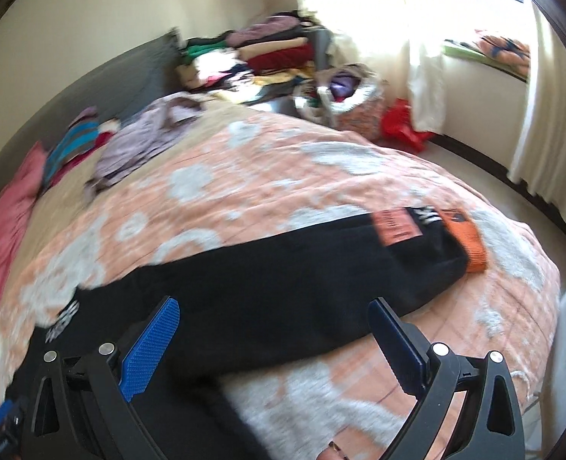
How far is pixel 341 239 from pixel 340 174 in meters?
0.125

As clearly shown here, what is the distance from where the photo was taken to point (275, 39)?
4.005 ft

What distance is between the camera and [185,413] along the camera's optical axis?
0.128 metres

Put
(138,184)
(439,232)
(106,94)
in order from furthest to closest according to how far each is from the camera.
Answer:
(106,94) → (138,184) → (439,232)

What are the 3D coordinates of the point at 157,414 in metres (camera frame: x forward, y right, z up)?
(0.126, -0.102, -0.154)

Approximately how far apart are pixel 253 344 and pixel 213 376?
0.137ft

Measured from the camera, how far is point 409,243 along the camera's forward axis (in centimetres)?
20.1

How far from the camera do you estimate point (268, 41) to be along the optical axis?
47.48 inches

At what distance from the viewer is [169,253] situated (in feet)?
0.893

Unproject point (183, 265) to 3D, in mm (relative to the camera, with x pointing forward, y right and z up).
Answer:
(245, -113, -40)

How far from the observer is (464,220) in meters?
0.203

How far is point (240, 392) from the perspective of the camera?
14.0 centimetres

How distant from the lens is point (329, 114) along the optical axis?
1.152 m

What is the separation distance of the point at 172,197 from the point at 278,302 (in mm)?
284

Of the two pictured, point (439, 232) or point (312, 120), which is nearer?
point (439, 232)

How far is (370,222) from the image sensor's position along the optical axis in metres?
0.236

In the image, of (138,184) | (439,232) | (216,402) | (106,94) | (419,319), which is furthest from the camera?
(106,94)

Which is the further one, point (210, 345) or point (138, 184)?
point (138, 184)

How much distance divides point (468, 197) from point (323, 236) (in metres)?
0.216

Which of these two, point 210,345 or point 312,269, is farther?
point 312,269

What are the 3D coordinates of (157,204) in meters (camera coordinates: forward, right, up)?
(0.367, -0.220, 0.046)

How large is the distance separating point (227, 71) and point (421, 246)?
1.528 m

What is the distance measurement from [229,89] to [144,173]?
105.2cm
